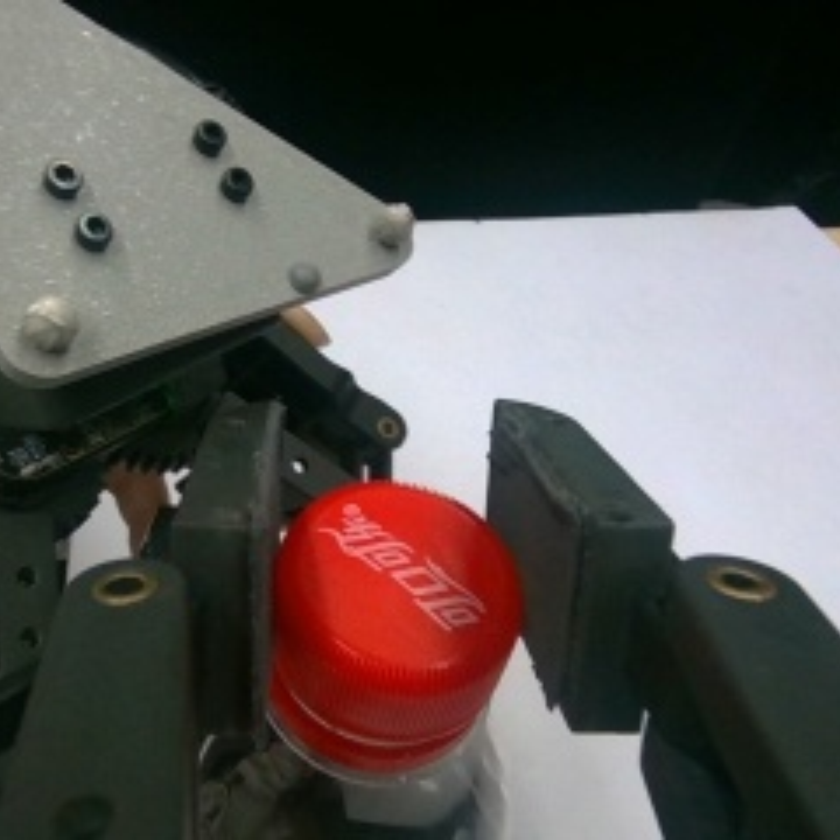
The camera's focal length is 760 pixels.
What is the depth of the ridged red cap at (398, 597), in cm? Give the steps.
Physical size ≈ 3.9 cm
Endpoints: (392, 776), (403, 486)
Apparent size = √((403 − 392)² + (776 − 486)²) = 290 px
Depth = focal length × physical size ÷ apparent size = 760 × 3.9 ÷ 290 = 10.2 cm
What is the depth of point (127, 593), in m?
0.068
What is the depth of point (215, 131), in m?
0.098
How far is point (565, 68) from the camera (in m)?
1.085
